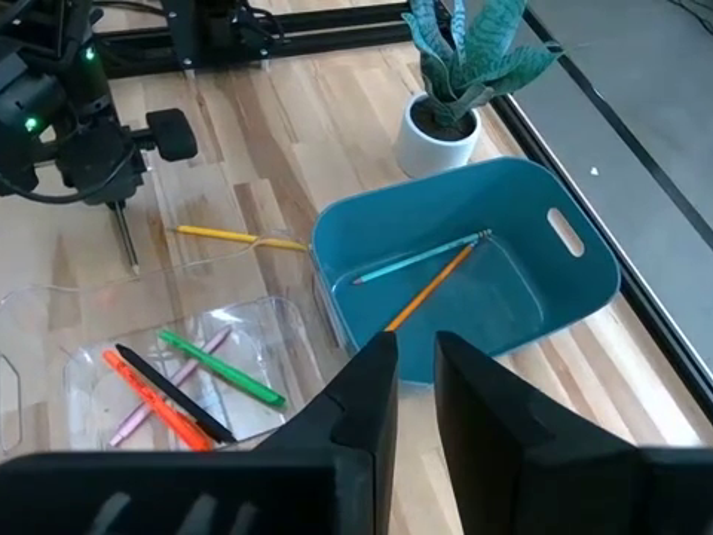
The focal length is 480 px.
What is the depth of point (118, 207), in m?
0.542
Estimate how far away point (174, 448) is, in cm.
43.6
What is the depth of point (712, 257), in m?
1.841
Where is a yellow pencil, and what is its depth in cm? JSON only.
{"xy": [196, 231], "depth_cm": 54.8}
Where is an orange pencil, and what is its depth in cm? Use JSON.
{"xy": [180, 424], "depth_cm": 44.3}
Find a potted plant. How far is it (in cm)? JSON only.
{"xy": [471, 69], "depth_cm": 55.5}
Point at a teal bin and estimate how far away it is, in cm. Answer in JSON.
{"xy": [526, 284], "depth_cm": 57.8}
